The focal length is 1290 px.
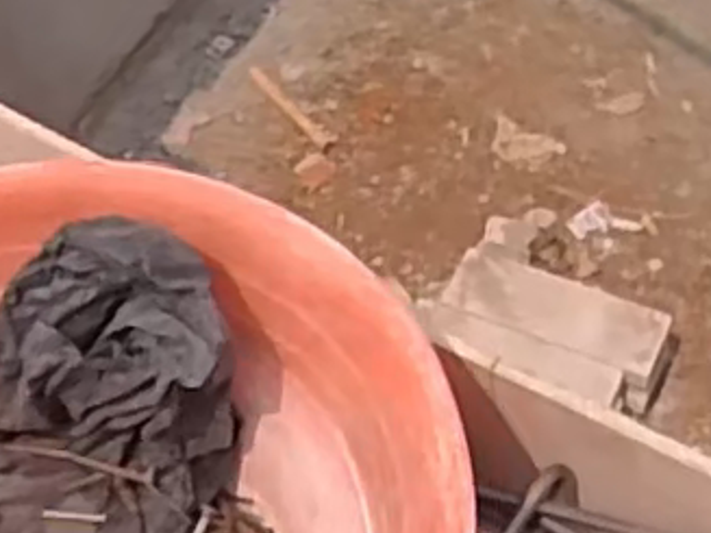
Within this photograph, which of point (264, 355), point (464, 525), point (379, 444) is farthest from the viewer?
point (264, 355)

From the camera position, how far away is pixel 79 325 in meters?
0.481

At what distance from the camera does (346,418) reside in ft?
1.620

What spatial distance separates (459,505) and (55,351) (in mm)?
164

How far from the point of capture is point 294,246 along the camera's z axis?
0.487 m

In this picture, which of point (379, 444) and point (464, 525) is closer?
point (464, 525)

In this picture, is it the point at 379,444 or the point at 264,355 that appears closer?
the point at 379,444

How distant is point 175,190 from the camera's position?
0.500 meters

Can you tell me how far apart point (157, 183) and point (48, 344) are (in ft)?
0.244

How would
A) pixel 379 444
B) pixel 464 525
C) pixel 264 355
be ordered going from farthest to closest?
pixel 264 355
pixel 379 444
pixel 464 525

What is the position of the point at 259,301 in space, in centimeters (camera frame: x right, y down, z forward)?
(-3.8, 1.4, 50.8)

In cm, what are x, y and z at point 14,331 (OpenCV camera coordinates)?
(-12.9, 2.5, 49.0)

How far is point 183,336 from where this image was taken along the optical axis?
18.51 inches

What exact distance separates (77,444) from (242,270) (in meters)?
0.106

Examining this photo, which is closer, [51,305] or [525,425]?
[51,305]

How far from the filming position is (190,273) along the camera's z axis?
1.556 feet

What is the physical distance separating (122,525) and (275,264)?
5.10 inches

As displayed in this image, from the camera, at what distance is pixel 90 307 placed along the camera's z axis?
48.0 centimetres

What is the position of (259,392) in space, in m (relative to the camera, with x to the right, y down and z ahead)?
(-0.040, 0.052, 0.533)

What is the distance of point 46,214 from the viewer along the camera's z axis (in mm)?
498

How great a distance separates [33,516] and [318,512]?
0.113 meters

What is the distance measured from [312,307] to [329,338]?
0.013 meters

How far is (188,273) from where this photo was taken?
0.473 meters
